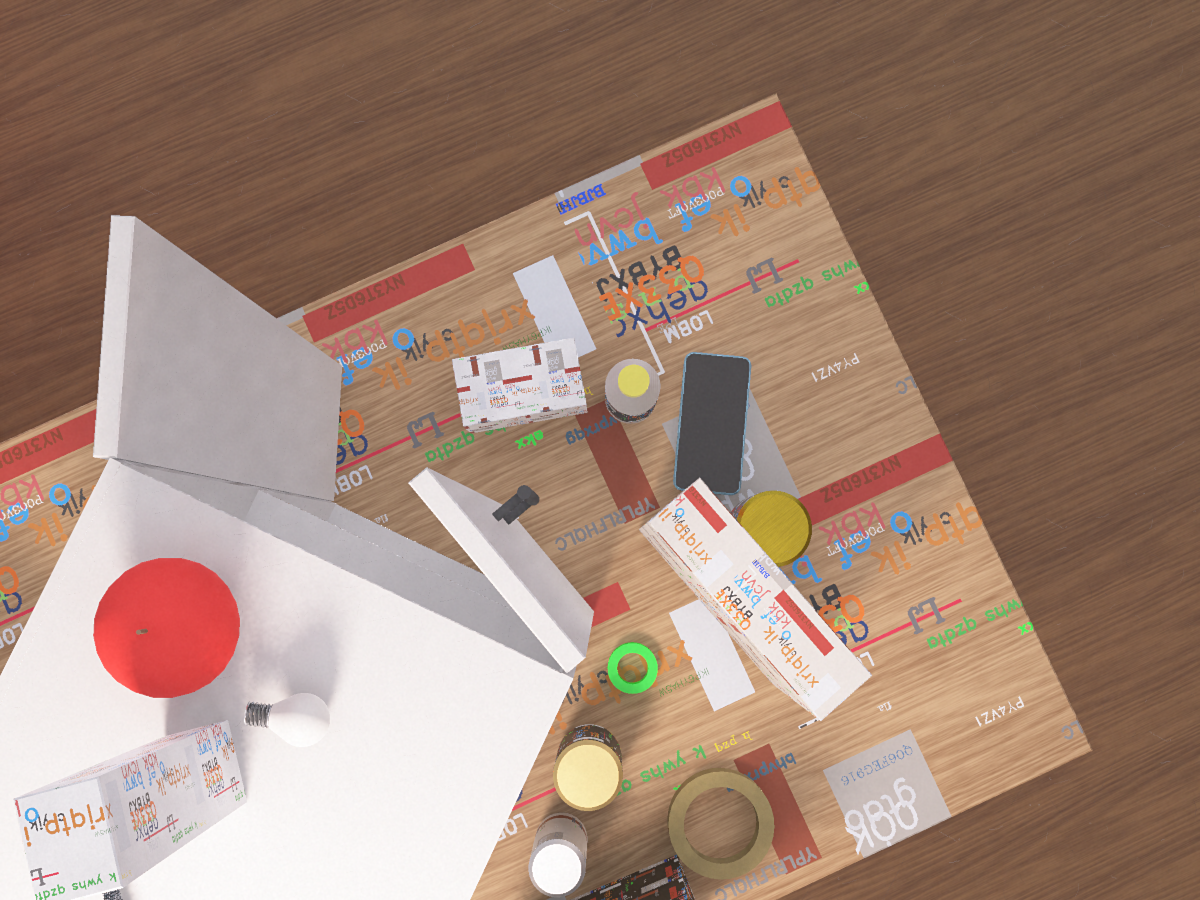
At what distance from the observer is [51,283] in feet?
7.111

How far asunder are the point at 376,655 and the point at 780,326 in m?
0.753

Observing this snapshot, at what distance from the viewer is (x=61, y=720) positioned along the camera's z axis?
74.5cm

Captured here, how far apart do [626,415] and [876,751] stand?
0.434 metres

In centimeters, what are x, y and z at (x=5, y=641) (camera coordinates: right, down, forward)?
(-61.9, 19.9, 135.8)

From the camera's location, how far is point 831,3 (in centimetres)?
220.2

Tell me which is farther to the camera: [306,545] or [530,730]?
[306,545]

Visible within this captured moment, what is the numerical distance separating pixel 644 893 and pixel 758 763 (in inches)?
7.39

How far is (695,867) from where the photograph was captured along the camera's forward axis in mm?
1314

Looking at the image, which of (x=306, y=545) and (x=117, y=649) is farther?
(x=306, y=545)

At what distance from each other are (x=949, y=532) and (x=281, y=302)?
1244 millimetres

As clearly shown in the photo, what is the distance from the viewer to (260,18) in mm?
2203

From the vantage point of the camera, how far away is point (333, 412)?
134.4 cm

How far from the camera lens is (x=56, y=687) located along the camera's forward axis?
2.449ft

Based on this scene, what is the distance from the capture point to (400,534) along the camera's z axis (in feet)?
4.482

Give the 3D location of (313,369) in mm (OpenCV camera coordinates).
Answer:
(-274, -77, 1246)

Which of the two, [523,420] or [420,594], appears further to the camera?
[523,420]

